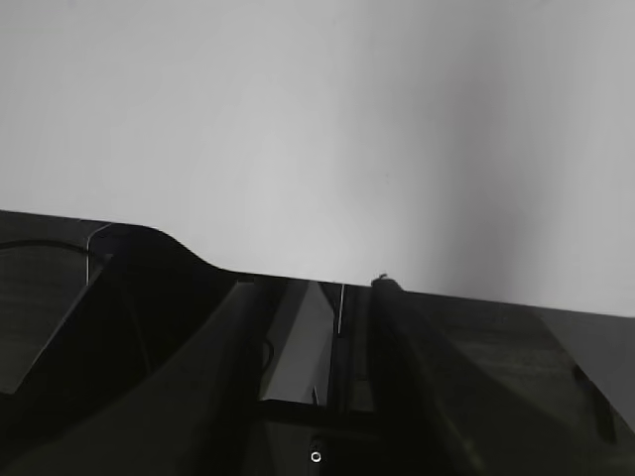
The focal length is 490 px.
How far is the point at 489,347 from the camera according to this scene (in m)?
1.135

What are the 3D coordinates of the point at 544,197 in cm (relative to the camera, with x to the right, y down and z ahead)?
(13.2, -1.3, 28.8)

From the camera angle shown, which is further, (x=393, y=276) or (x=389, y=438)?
(x=393, y=276)

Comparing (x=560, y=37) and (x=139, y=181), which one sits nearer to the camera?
(x=560, y=37)

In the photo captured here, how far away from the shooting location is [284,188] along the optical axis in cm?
31.1

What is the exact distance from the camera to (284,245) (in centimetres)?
32.1

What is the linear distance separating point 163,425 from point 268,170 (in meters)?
0.253

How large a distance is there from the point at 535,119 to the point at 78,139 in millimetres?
285

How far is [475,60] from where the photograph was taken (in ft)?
0.903

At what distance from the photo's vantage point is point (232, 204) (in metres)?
0.319

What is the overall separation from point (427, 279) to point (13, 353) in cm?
127.7

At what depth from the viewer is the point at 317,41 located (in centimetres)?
28.5

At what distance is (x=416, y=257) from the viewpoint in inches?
12.19

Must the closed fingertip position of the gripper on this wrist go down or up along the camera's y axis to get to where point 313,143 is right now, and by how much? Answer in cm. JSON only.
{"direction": "up", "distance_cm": 7.3}

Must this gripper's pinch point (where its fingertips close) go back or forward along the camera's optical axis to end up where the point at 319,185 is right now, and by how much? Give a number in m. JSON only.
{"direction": "forward", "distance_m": 0.186}

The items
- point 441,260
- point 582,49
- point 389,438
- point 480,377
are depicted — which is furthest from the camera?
point 441,260

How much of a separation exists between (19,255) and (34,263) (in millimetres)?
41

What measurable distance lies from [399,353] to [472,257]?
23.1 cm

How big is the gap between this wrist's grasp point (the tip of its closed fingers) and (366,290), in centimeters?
20.9

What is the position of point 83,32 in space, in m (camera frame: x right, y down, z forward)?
(-0.147, -0.117, 0.305)

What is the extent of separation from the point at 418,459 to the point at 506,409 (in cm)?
1.6

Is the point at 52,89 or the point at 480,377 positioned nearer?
the point at 480,377

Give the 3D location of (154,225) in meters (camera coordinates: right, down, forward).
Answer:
(-0.112, 0.004, 0.332)

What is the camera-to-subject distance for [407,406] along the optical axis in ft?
0.272

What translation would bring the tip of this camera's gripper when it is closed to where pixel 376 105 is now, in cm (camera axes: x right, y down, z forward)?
(3.5, -9.3, 16.8)

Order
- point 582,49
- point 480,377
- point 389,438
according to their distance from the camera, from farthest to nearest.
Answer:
point 582,49, point 389,438, point 480,377

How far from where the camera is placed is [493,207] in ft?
0.966
